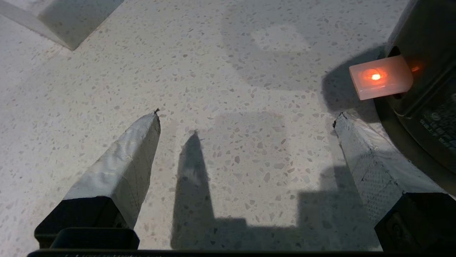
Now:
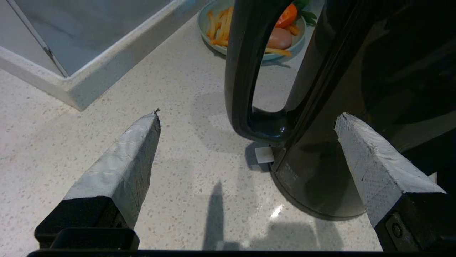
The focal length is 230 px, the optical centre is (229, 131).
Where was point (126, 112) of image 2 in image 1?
[128, 44]
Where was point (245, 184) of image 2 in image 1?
[326, 147]
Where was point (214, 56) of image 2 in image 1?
out of view
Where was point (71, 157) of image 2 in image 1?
[54, 112]
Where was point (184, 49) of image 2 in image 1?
out of view
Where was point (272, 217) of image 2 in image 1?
hidden
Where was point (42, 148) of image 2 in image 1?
[24, 103]
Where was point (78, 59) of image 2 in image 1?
out of view
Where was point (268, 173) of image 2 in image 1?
[377, 124]
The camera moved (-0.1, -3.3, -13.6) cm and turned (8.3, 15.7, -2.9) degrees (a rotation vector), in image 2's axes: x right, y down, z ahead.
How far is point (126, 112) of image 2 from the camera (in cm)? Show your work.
In image 1: (128, 44)
Lens distortion: small
With the camera's turn undone = (128, 44) rotated by (-8.3, -15.7, 2.9) degrees = (53, 62)
Shift in x = 53 - 126 = -73 px
Pixels from centre = 53 - 229 = -176 px
Depth = (focal length · move right - pixels from centre · move ahead) / shift = (230 · (-0.1) - (-176) · (-13.6)) / (-73) = (-23 - 2393.6) / (-73) = -2416.6 / (-73) = 33.1 cm
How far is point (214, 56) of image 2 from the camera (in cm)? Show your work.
In image 1: out of view, so can't triangulate
Estimated depth ≈ 41.1 cm
